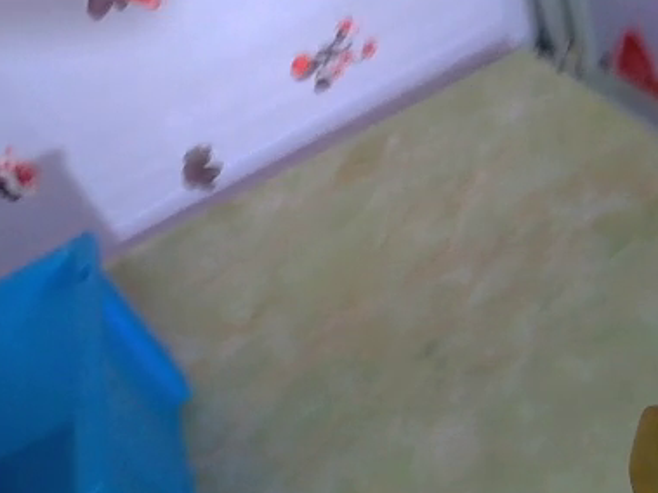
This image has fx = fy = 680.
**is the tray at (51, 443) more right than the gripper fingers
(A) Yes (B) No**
(B) No

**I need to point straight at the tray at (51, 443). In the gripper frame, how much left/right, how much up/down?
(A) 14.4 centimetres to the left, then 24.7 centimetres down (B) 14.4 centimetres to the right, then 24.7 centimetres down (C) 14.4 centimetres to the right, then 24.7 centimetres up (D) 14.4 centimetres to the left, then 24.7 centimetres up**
(A) 14.4 centimetres to the left, then 24.7 centimetres down

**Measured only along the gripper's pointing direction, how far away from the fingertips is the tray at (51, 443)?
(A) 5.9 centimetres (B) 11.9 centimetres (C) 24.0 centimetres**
(C) 24.0 centimetres

